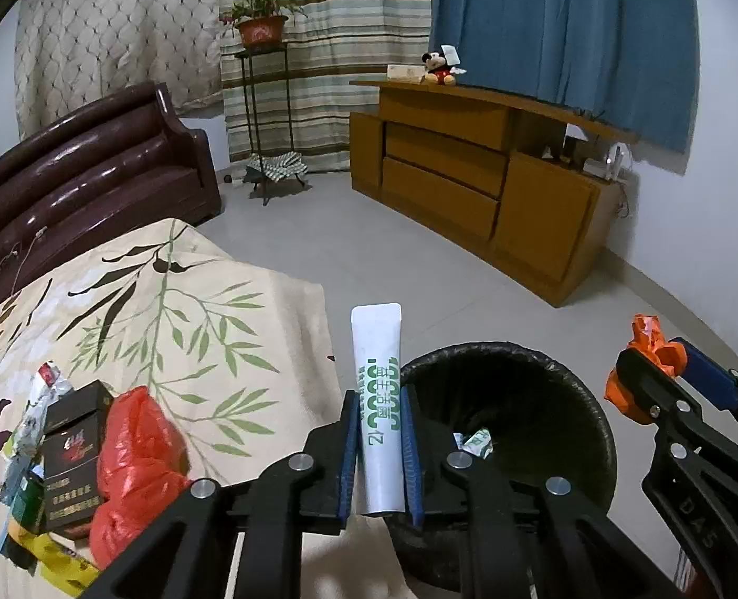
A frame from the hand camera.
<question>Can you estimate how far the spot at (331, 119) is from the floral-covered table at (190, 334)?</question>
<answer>207.4 centimetres</answer>
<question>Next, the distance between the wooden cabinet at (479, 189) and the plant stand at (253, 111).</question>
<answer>148.8 centimetres</answer>
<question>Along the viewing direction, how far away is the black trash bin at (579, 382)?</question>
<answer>26.9 centimetres</answer>
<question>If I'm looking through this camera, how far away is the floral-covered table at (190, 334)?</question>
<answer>19.6 centimetres</answer>
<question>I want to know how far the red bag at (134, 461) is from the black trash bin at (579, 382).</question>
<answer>35.7 centimetres</answer>
